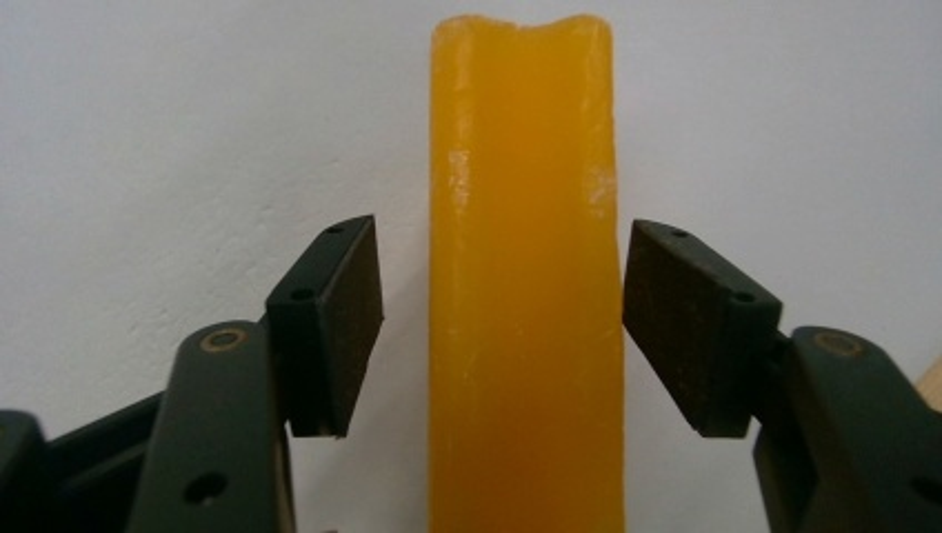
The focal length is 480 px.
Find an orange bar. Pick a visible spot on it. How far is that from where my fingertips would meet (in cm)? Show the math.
Where the fingertips would meet: at (492, 245), depth ≈ 10.8 cm
Orange bar: at (525, 360), depth ≈ 7.9 cm
Ahead = object depth - fingertip depth = 7.9 - 10.8 = -2.9 cm
Right of the fingertips ≈ 0.4 cm
Down from the fingertips ≈ 2.0 cm
Distance = √(ahead² + right² + down²) = √((-2.9)² + 0.4² + 2.0²) = 3.5 cm
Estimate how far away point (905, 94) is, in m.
0.15
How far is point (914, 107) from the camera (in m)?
0.15
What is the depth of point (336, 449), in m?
0.13
